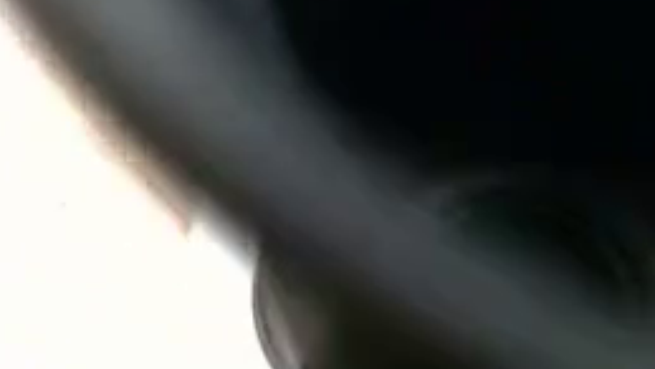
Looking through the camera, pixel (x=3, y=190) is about 39 centimeters away.
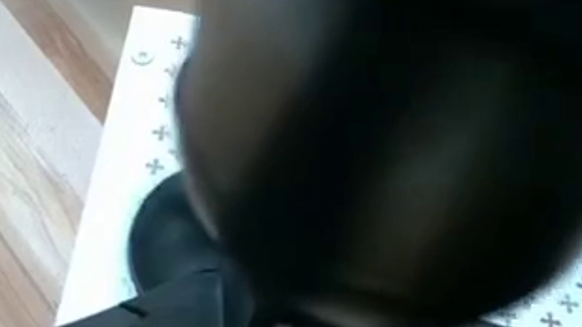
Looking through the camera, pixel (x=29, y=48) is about 44 centimeters away.
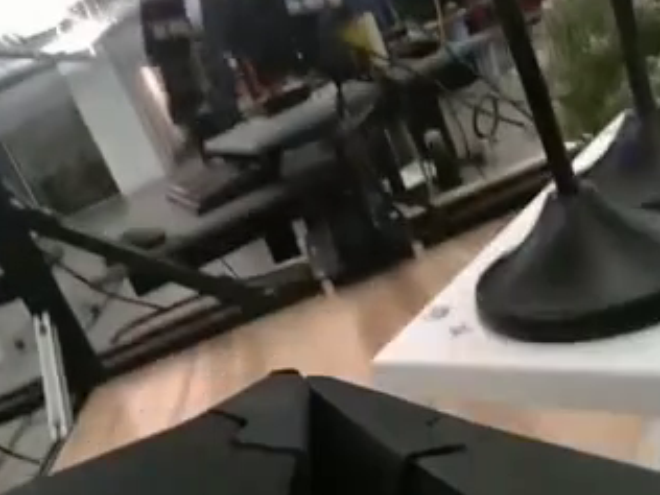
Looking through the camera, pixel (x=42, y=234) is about 76 centimeters away.
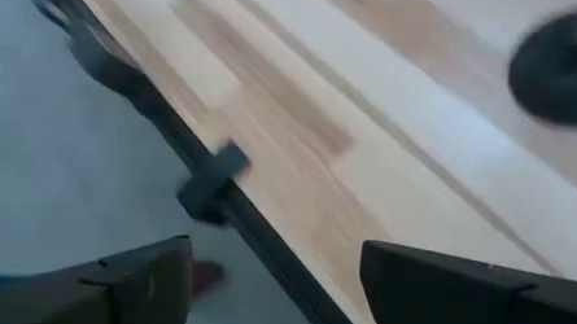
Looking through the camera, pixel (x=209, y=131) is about 33 centimeters away.
